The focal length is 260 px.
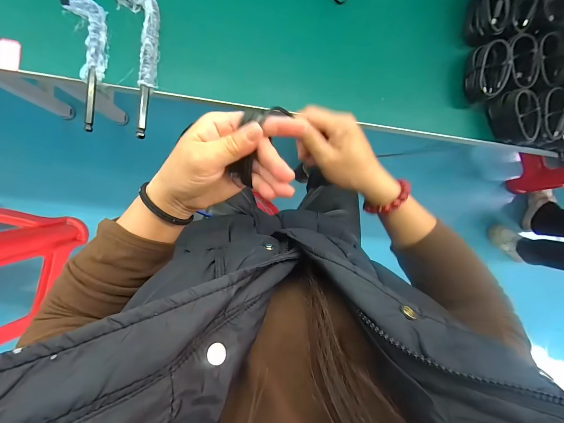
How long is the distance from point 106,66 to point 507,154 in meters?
1.46

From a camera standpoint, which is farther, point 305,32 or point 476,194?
point 476,194

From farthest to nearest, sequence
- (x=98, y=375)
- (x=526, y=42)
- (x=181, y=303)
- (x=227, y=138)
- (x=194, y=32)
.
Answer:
(x=194, y=32)
(x=526, y=42)
(x=227, y=138)
(x=181, y=303)
(x=98, y=375)

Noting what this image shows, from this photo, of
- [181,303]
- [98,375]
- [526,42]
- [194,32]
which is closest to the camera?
[98,375]

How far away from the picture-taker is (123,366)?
0.351 feet

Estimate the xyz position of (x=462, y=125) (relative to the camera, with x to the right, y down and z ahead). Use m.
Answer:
(0.287, -0.136, 0.417)

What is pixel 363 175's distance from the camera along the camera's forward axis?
280 millimetres

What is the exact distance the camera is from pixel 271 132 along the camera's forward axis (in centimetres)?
23.2

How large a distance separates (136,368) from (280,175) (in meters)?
0.16

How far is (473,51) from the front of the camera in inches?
14.93

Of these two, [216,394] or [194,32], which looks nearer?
[216,394]

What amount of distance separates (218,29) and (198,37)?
0.131 ft

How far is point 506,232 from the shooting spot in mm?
1065

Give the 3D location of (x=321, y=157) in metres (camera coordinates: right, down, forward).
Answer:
(0.042, -0.057, 0.280)

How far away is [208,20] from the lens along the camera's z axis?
1.522 ft

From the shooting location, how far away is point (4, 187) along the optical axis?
1.54 m

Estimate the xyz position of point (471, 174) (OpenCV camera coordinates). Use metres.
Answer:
(0.803, -0.157, 1.110)

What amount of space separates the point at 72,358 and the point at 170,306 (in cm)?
4.0

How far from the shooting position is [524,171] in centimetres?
106.0

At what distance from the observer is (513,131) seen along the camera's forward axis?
1.226 ft

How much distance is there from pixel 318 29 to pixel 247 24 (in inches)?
5.13

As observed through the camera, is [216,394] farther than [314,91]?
No

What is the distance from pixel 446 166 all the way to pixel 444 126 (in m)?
0.91
